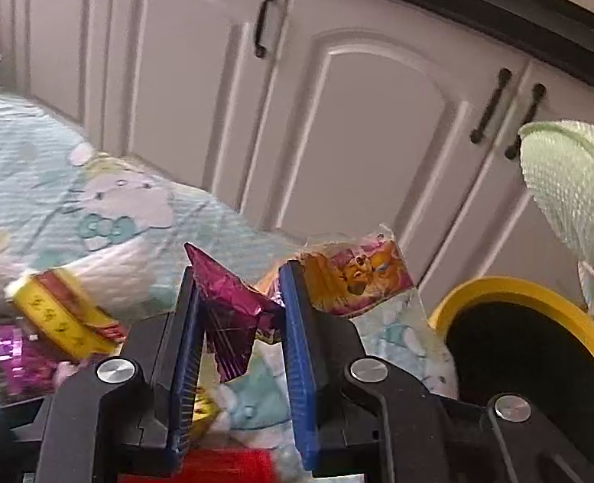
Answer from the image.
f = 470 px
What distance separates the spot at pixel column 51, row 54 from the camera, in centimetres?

The camera is 99.1 centimetres from the spot at pixel column 51, row 54.

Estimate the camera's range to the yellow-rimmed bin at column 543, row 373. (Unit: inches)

Looks like 19.5 inches.

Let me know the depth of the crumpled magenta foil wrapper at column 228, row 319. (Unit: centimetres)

It's 11.7 centimetres away.

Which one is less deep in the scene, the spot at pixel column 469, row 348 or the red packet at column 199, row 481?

That's the red packet at column 199, row 481.

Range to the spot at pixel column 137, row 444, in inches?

It's about 2.8 inches away.

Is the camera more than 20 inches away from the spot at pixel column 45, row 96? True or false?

True.

